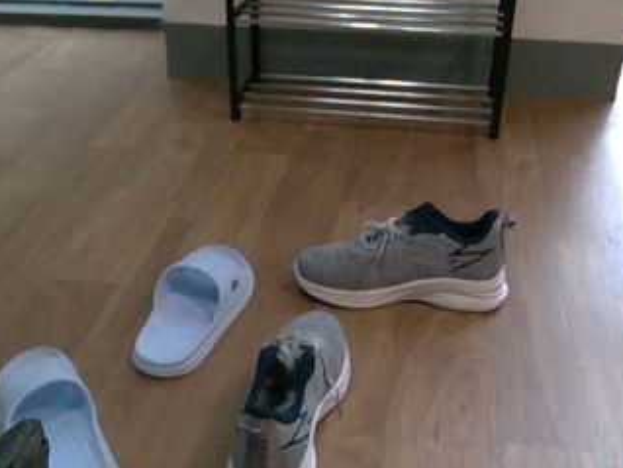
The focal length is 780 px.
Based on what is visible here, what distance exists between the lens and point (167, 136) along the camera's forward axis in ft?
4.740

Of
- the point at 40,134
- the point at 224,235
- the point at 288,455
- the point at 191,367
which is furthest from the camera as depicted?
the point at 40,134

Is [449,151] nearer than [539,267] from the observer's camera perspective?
No

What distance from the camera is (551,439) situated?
79.4cm

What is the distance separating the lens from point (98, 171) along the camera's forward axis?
1.318 meters

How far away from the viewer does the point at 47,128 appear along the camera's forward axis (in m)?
1.475

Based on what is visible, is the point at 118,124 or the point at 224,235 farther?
the point at 118,124

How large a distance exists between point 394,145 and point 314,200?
263 millimetres

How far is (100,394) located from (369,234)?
38.9 cm

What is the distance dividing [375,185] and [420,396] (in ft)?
1.683

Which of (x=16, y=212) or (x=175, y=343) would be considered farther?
(x=16, y=212)

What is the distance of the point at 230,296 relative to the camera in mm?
946

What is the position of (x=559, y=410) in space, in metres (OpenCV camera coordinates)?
(0.267, 0.190, 0.832)

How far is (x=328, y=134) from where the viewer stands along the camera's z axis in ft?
4.804

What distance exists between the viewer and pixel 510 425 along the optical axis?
0.810 m

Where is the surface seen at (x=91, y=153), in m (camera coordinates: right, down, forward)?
(-0.388, -0.141, 1.381)

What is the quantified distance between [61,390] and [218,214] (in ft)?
1.605

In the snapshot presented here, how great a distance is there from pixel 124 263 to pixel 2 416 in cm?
35.5

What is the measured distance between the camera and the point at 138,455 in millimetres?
774

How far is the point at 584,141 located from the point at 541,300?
0.552m

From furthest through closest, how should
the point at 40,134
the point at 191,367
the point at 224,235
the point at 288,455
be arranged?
the point at 40,134
the point at 224,235
the point at 191,367
the point at 288,455

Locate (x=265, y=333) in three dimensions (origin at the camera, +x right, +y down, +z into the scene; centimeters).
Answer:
(-5.6, 12.1, 93.7)

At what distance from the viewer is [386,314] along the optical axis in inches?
38.40
